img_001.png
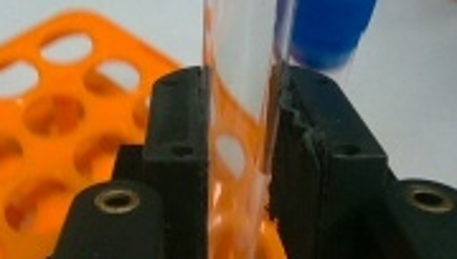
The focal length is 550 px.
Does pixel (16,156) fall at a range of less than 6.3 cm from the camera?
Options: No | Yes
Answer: No
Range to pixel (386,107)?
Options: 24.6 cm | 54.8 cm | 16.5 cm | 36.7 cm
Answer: 24.6 cm
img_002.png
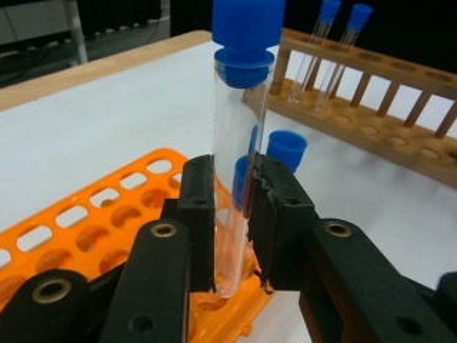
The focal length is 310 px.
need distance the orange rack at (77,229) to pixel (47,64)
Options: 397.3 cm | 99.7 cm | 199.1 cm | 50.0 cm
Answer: 199.1 cm
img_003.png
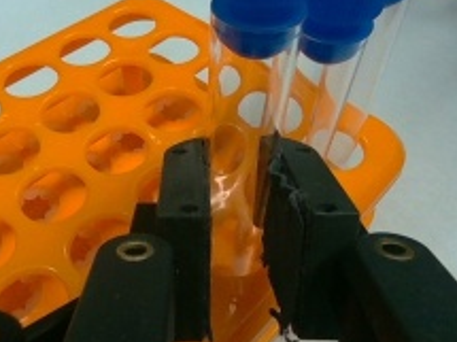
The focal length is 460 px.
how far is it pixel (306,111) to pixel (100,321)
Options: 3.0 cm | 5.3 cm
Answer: 5.3 cm
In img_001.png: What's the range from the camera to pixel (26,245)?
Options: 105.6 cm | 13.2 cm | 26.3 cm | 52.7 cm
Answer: 13.2 cm
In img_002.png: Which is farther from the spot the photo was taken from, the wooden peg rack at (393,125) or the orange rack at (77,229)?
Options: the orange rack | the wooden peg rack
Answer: the wooden peg rack
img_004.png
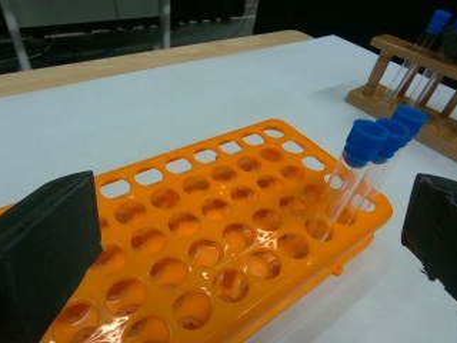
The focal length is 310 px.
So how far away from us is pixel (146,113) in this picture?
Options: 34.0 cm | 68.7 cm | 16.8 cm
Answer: 34.0 cm
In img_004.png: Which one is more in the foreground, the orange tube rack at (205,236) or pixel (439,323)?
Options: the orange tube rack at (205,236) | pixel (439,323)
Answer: the orange tube rack at (205,236)
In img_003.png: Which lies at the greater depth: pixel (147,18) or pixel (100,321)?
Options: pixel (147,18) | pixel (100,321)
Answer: pixel (147,18)
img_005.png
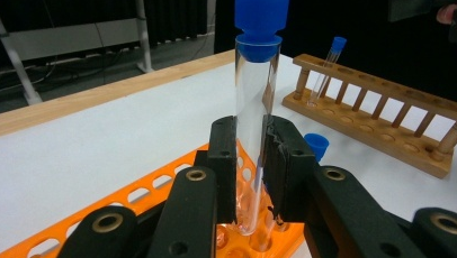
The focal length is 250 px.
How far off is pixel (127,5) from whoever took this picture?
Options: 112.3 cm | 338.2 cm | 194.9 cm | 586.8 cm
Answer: 194.9 cm
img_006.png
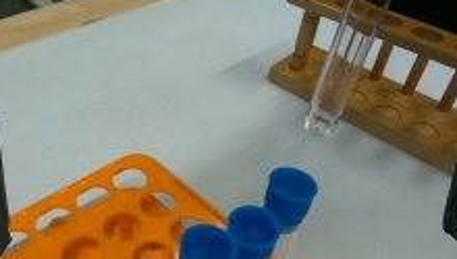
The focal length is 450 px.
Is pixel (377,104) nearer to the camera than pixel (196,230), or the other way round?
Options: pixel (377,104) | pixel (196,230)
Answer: pixel (196,230)
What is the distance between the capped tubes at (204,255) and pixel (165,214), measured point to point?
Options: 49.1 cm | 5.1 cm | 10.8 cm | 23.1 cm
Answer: 10.8 cm
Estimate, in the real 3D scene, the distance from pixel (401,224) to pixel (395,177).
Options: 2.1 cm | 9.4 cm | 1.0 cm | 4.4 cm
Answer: 4.4 cm
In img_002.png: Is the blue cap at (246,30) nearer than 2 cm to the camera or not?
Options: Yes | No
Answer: No
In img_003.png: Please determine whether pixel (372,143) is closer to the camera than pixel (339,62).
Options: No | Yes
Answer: No
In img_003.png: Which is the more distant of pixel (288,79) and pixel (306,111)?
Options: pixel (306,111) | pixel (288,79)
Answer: pixel (306,111)
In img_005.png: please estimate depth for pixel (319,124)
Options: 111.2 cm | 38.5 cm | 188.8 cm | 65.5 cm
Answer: 38.5 cm
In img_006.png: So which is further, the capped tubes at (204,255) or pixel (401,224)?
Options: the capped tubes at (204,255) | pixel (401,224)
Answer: pixel (401,224)
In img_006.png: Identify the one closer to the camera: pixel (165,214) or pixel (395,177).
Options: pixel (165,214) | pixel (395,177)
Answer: pixel (165,214)
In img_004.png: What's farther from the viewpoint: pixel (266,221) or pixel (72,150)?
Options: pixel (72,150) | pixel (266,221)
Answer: pixel (72,150)
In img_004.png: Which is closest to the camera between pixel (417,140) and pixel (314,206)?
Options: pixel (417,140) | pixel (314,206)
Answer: pixel (314,206)
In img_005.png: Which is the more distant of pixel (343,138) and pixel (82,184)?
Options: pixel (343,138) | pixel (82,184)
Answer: pixel (343,138)
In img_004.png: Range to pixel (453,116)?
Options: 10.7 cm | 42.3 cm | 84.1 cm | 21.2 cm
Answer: 42.3 cm
